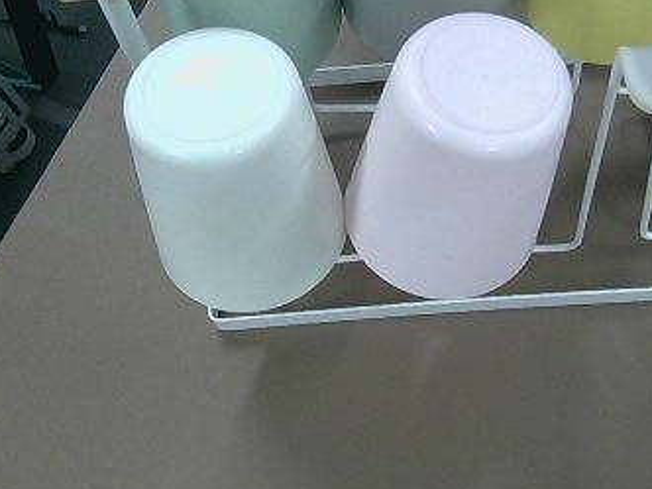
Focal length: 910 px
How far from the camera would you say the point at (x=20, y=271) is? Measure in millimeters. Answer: Its depth is about 454 mm.
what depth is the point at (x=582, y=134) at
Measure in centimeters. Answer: Looks like 45 cm.
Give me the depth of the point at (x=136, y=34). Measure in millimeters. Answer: Its depth is about 325 mm.
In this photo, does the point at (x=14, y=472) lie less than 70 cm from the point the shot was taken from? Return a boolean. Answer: True
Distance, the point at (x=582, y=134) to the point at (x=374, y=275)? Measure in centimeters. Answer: I'd say 13 cm.
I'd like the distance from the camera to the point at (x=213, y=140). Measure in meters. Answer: Somewhere near 0.28 m.
